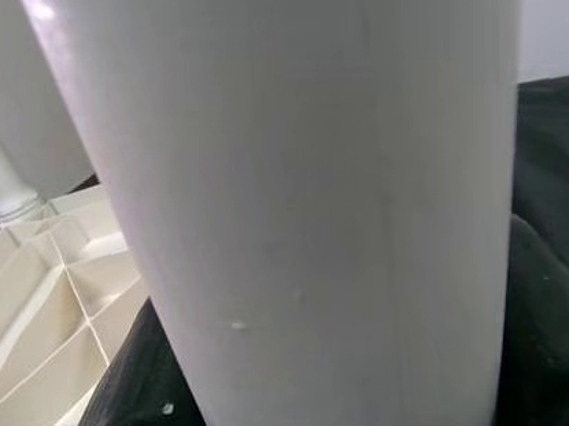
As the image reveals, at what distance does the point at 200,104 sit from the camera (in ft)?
0.164

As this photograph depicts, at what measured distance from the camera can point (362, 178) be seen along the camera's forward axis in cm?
5.3

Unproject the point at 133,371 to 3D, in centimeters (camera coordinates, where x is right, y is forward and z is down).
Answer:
(-1.7, 6.2, 1.8)

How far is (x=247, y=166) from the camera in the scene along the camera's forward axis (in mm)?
52

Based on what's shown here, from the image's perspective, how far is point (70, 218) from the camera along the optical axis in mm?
462

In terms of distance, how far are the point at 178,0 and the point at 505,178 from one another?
3.8 centimetres

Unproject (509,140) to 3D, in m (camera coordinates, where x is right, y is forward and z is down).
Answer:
(0.025, 0.061, -0.008)

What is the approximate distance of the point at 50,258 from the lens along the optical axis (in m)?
0.435

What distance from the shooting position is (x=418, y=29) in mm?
48

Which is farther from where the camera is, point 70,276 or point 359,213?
point 70,276

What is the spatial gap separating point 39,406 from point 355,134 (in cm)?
27.4

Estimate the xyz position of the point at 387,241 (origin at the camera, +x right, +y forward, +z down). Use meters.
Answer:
(0.010, 0.056, 0.003)

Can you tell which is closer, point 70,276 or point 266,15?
point 266,15

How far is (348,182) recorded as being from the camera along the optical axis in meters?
0.053

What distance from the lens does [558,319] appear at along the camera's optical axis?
0.190 ft

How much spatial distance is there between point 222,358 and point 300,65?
0.095 feet

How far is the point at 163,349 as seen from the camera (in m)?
0.065
